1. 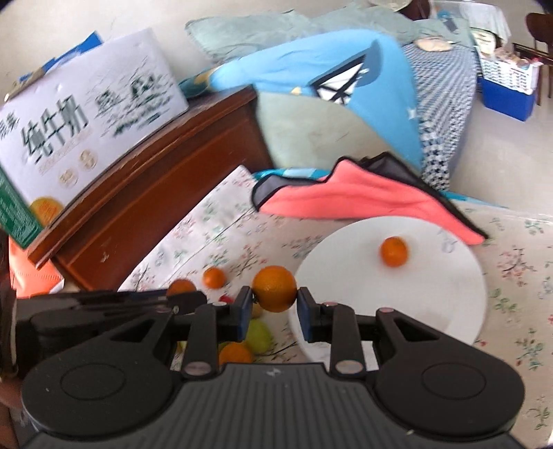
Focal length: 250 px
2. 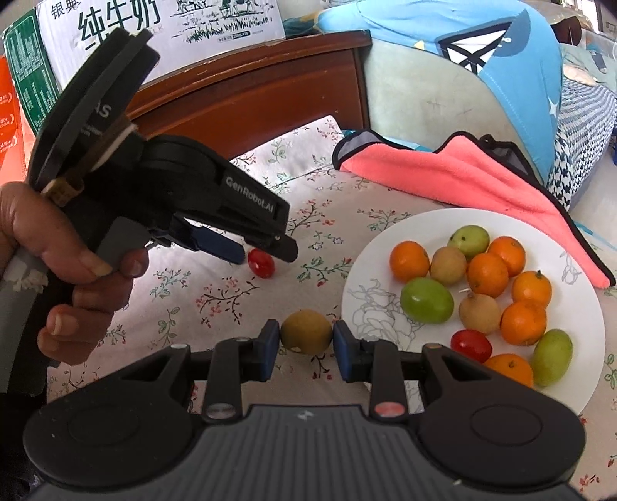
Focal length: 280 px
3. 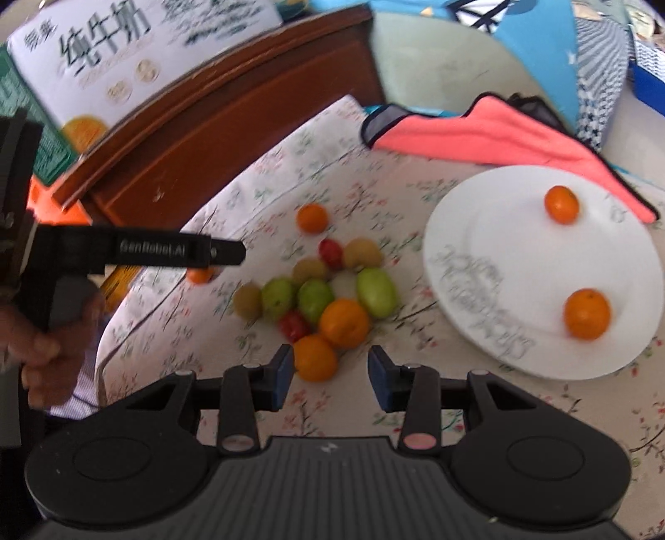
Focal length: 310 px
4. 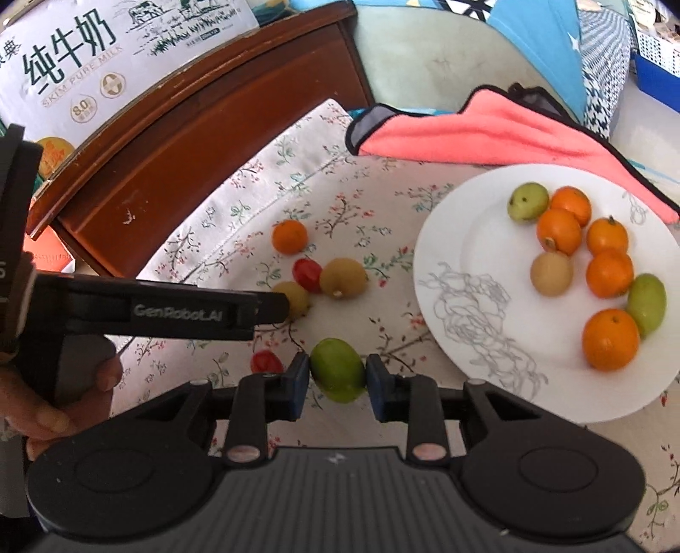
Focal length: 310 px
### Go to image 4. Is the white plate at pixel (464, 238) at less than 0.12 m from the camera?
no

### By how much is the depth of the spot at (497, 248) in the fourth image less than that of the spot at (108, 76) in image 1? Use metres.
0.109 m

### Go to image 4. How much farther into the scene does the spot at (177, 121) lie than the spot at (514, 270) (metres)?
0.098 m

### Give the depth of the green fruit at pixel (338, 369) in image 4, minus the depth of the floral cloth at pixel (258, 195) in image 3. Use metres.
-0.229 m

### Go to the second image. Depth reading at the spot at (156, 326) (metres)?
0.222 m

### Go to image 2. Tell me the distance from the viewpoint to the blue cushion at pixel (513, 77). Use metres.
0.200 m

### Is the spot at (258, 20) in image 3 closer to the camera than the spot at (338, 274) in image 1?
no

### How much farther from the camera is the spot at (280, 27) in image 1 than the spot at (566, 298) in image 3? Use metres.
0.565 m

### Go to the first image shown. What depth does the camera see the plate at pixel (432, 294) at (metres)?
0.212 m

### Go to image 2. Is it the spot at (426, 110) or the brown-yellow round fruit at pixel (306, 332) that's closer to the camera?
the brown-yellow round fruit at pixel (306, 332)

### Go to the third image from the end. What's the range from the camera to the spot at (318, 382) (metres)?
0.163 m

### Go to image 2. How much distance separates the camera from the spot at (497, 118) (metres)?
0.249 m

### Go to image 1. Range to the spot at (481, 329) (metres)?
0.167 m

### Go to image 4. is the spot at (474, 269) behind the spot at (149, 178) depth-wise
no

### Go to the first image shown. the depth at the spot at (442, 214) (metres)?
0.263 m

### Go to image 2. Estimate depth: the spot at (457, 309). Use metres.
0.172 m

